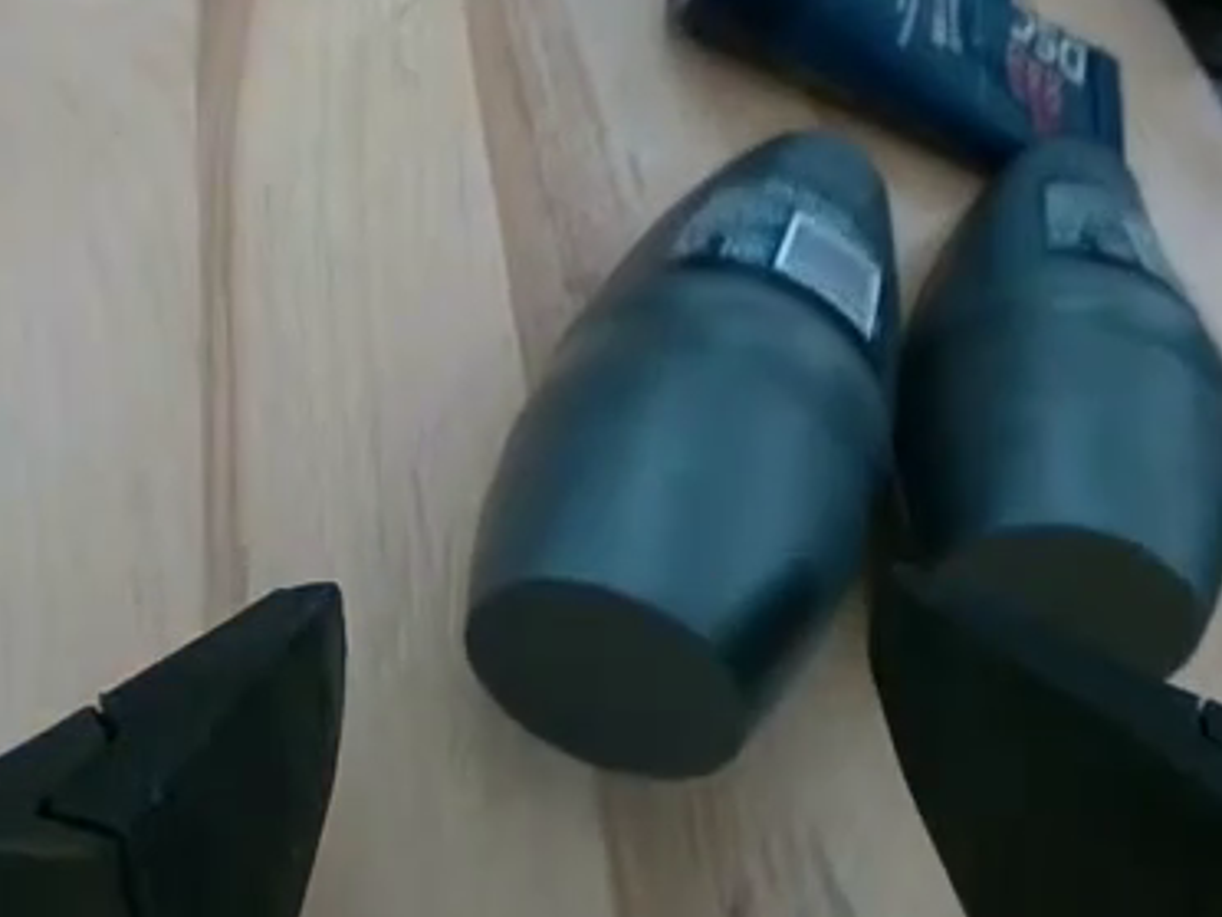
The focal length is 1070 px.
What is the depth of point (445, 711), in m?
0.138
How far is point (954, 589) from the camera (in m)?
0.099
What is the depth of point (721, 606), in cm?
10.6
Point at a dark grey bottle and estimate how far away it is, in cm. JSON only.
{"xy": [691, 461], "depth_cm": 11.4}
